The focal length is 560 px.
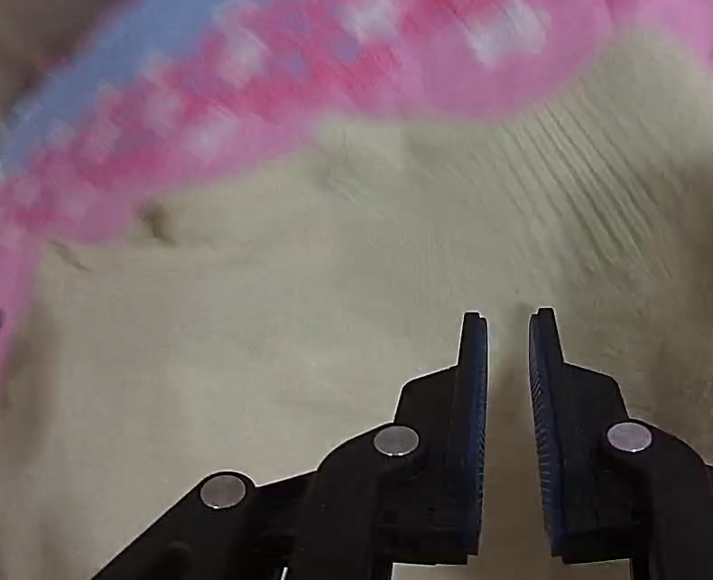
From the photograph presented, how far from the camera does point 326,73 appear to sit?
0.298m

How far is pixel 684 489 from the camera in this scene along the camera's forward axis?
64 mm

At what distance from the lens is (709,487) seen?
0.063 metres

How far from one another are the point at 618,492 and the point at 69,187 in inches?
22.34

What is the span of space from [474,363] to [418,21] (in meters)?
0.218

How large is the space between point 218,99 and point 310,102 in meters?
0.101

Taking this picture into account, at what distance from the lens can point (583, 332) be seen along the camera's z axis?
6.29 inches

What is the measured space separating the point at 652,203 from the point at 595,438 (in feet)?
0.313

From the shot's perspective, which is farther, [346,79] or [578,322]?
[346,79]

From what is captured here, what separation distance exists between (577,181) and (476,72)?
0.086 meters

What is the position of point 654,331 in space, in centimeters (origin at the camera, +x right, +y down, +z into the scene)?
(8.3, 1.4, 14.1)

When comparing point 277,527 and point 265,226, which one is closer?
point 277,527

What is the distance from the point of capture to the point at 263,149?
0.999 ft

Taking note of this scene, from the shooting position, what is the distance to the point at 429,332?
20.1cm

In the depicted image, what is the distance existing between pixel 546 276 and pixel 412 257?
5.7 cm

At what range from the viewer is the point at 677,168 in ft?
0.459

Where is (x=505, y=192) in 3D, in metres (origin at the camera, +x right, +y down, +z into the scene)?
(0.052, -0.034, 0.187)

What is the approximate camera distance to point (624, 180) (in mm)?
154

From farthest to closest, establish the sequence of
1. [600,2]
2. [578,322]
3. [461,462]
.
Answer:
1. [600,2]
2. [578,322]
3. [461,462]

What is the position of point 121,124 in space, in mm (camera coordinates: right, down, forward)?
(-224, -139, 466)

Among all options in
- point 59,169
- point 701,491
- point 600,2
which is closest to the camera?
point 701,491

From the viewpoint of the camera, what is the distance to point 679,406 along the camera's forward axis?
13.0cm
